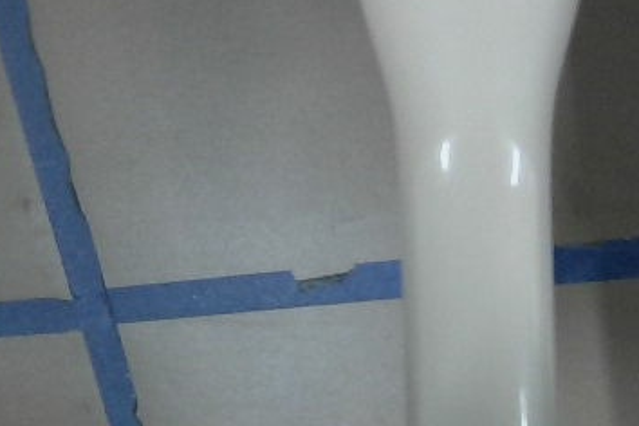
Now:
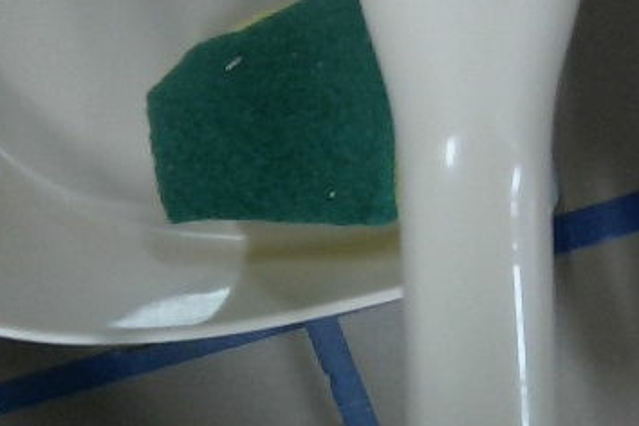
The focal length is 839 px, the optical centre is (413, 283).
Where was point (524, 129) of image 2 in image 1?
moved
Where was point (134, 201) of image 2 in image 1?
out of view
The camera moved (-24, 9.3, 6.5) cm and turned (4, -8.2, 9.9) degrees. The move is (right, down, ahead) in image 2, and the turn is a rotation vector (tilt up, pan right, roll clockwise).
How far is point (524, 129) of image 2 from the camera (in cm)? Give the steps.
In image 1: it moved, so can't triangulate
Estimated depth ≈ 12.3 cm
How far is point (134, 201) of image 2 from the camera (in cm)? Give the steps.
In image 1: out of view, so can't triangulate
Estimated depth ≈ 22.5 cm
